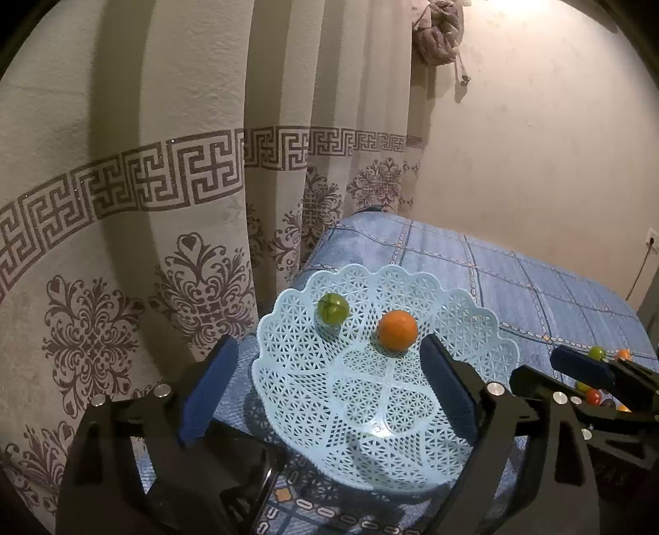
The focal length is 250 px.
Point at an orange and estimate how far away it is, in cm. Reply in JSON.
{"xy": [396, 327], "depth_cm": 21.9}
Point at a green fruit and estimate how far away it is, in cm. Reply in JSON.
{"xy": [333, 309], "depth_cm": 21.9}
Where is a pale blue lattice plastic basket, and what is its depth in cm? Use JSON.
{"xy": [362, 413], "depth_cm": 17.6}
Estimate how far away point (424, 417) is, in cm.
17.2
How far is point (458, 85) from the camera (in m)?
0.76
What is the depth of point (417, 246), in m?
0.41
